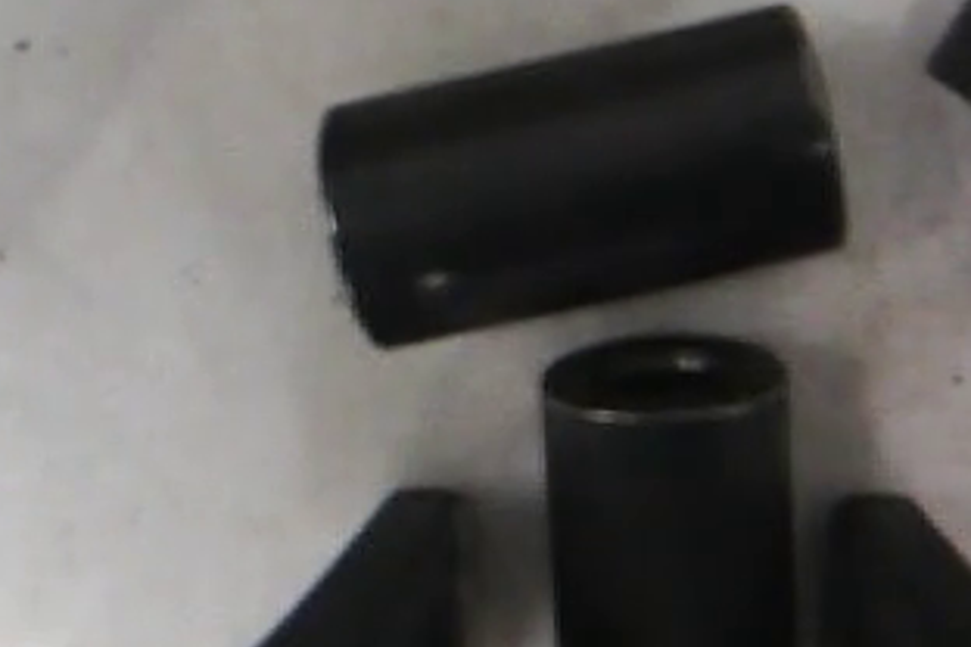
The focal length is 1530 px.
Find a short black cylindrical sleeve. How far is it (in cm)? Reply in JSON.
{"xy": [673, 642], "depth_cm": 10.7}
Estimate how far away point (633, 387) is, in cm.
11.2
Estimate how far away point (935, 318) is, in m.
0.123
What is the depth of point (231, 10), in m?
0.119
